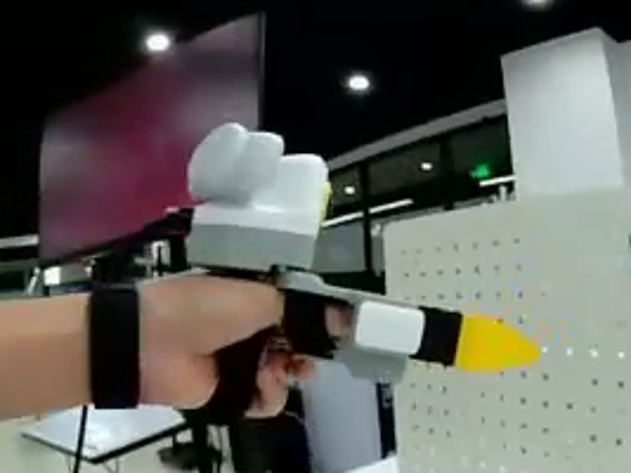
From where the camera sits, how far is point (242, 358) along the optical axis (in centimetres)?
24.8

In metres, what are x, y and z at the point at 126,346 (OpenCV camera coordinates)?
(-0.087, 0.045, 0.212)

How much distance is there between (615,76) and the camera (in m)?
2.44

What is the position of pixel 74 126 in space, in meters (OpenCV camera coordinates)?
(-0.509, -0.259, 0.963)

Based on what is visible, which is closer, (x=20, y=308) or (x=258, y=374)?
(x=20, y=308)

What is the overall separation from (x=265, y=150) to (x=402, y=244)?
0.36m

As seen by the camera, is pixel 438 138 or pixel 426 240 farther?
pixel 438 138

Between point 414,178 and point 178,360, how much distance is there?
4.36 metres

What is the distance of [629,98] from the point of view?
2.50m

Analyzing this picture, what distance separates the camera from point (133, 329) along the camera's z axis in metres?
0.21

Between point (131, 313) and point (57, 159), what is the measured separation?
92.4 centimetres

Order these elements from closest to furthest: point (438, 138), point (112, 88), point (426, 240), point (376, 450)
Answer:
point (426, 240)
point (112, 88)
point (376, 450)
point (438, 138)

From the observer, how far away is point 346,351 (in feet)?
0.81

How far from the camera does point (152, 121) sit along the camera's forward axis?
85.1 cm

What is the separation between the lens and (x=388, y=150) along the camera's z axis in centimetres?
471.4

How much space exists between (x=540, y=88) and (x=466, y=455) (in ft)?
9.21

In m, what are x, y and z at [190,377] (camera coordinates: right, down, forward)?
(-0.060, 0.063, 0.225)

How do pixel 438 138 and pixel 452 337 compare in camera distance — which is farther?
pixel 438 138

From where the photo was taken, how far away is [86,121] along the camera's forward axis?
946mm

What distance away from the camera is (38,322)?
21.1 cm

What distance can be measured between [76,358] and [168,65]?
0.76 meters

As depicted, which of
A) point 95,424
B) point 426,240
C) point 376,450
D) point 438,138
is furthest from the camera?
point 438,138

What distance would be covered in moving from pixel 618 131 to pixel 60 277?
17.843 feet
